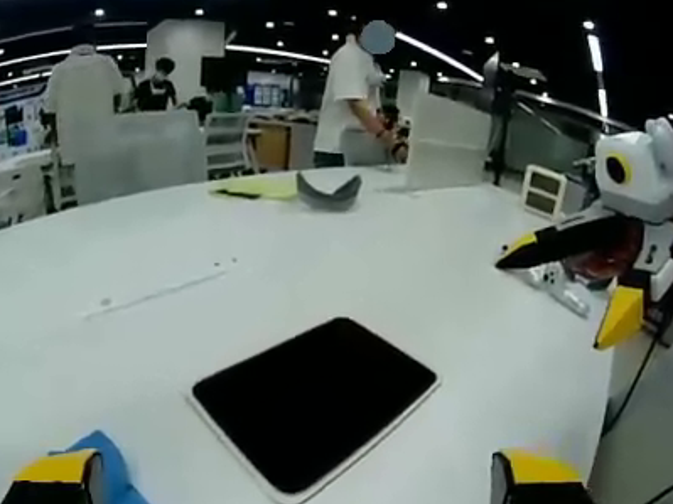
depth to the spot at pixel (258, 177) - 119.8 cm.
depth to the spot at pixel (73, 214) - 76.3 cm.
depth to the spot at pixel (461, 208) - 114.5 cm.
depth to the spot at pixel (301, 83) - 622.8 cm.
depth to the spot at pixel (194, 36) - 504.3 cm.
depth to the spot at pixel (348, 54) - 160.7 cm.
